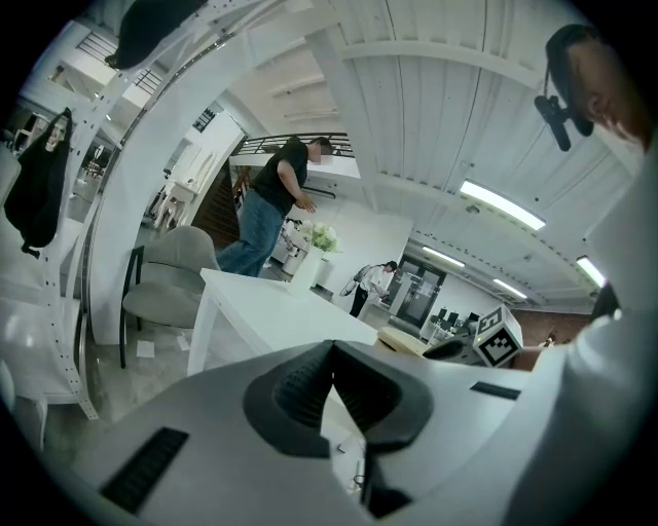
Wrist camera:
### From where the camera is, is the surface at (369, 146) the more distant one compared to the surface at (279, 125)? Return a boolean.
false

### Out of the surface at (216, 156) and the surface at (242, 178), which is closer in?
the surface at (216, 156)

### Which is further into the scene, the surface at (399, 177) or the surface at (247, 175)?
the surface at (247, 175)

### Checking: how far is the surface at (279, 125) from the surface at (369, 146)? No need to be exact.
4.7 m

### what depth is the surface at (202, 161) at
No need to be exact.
2.2 m

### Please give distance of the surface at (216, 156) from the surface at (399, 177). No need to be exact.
3.2 m

